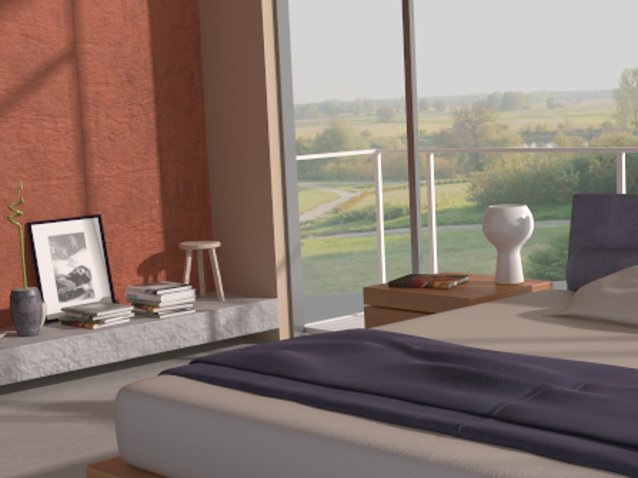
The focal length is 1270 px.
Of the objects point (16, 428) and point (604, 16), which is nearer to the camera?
point (16, 428)

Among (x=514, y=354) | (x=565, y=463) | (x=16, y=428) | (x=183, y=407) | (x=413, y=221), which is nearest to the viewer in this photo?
(x=565, y=463)

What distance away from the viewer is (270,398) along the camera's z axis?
359 cm

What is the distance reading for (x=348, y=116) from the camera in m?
24.2

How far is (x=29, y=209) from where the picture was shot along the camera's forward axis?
689cm

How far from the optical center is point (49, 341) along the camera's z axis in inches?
250

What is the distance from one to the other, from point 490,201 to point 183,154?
17.4 m

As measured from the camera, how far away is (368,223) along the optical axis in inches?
961

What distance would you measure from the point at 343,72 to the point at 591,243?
1908 cm

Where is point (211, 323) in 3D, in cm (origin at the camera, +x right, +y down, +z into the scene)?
(-60, 47, 704)

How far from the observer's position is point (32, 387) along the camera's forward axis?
6543mm

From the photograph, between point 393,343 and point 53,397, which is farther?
point 53,397

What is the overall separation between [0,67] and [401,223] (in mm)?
18035

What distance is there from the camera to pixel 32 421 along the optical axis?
581 centimetres

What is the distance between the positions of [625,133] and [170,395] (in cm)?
2191

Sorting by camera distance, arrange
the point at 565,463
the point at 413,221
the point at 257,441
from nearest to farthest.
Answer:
the point at 565,463
the point at 257,441
the point at 413,221

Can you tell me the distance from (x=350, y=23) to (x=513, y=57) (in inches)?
125

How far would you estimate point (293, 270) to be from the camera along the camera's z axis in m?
7.40

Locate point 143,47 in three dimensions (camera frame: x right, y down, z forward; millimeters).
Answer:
(-1012, -1101, 7345)

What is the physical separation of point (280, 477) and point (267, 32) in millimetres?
4323

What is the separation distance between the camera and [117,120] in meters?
7.25

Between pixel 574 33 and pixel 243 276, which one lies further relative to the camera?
pixel 574 33

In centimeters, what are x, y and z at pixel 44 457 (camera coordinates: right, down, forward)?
(-113, 90, 519)
